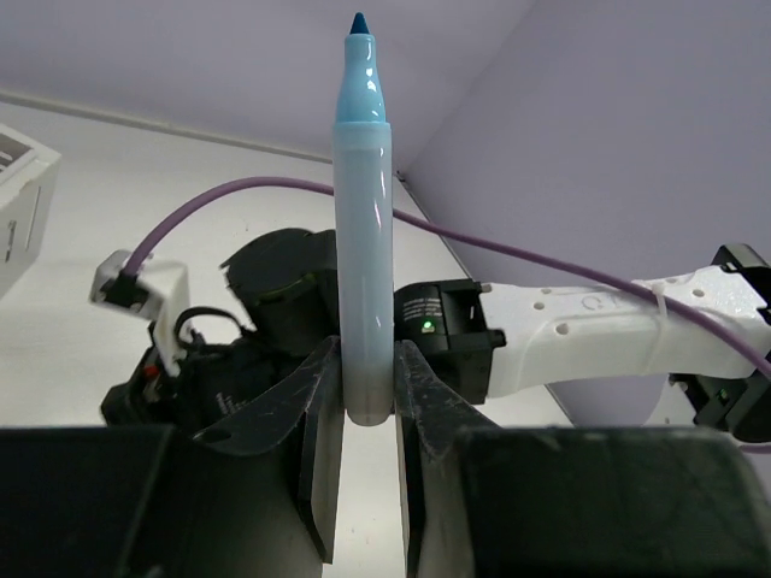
The light blue marker length, in cm?
9.6

Planning a pinch grasp on the light blue marker: how wide is it, in cm?
1.4

Give me the range from the camera to the light blue marker. (Unit: cm)
11.3

